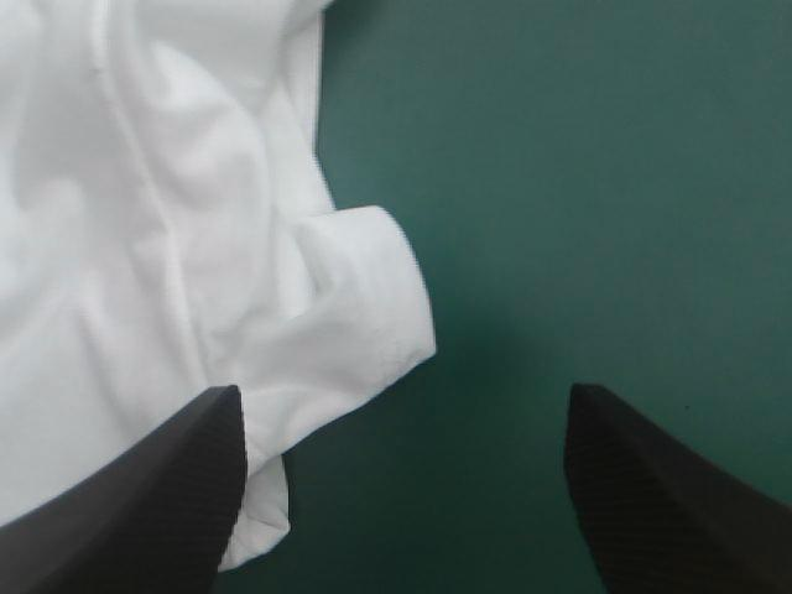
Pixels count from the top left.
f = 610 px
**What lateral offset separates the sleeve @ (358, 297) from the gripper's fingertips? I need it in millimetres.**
left by 13

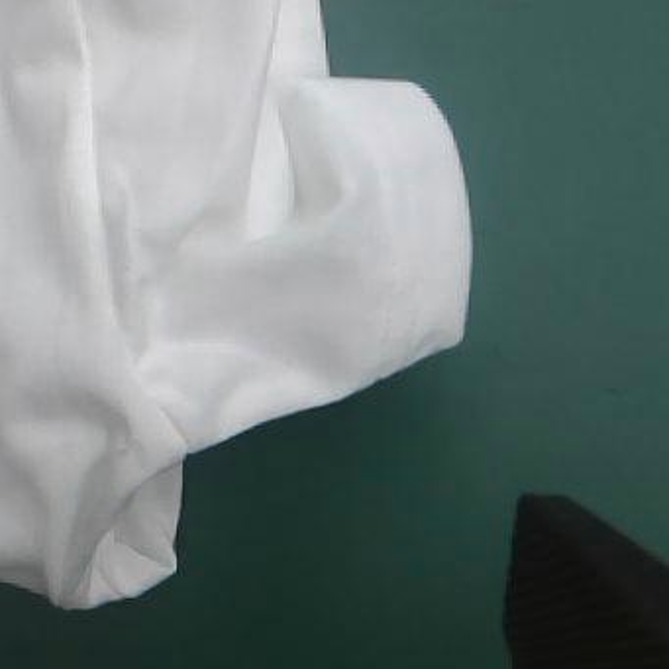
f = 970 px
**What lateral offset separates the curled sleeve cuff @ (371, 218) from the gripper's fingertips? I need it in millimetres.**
right by 29

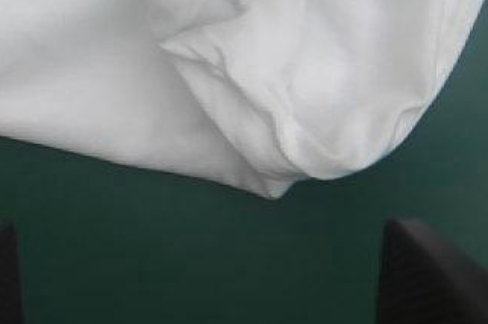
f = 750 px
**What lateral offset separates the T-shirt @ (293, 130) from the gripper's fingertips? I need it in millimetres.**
right by 30

